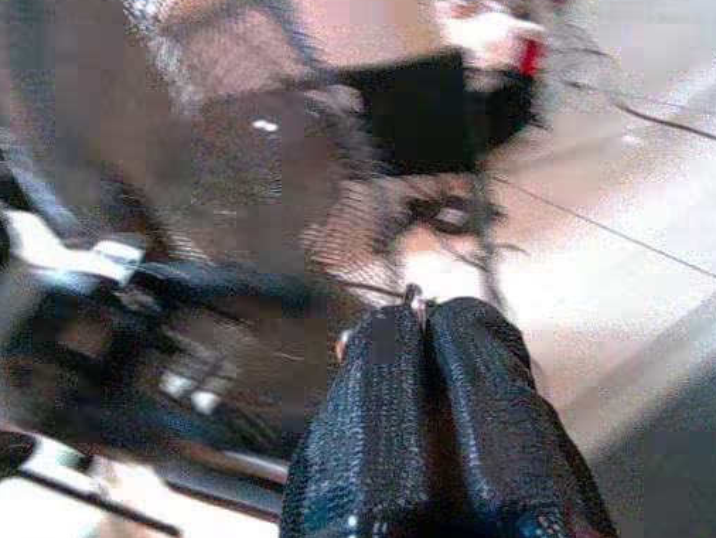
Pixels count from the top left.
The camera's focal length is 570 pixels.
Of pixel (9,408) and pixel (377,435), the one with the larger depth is pixel (9,408).
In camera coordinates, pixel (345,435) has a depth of 62 mm.
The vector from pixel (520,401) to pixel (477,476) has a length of 13 mm.
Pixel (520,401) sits 67 mm from the camera.
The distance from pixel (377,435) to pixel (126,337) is 151 mm.
